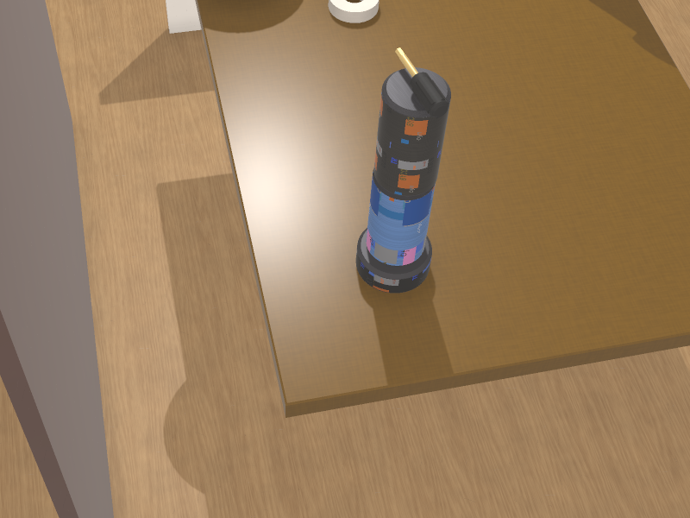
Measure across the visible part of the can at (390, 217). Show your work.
Physical size ≈ 6.4 cm
Edges: (368, 214), (427, 224)
Apparent size = √((427 − 368)² + (224 − 214)²) = 60 px
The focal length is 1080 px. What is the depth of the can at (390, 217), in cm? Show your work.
Distance = focal length × physical size / apparent size = 1080 × 6.4 / 60 = 115.2 cm
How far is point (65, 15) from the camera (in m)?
2.385
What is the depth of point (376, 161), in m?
1.089
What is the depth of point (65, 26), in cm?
236.3
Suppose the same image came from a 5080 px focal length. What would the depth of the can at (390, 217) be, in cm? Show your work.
Distance = focal length × physical size / apparent size = 5080 × 6.4 / 60 = 541.9 cm
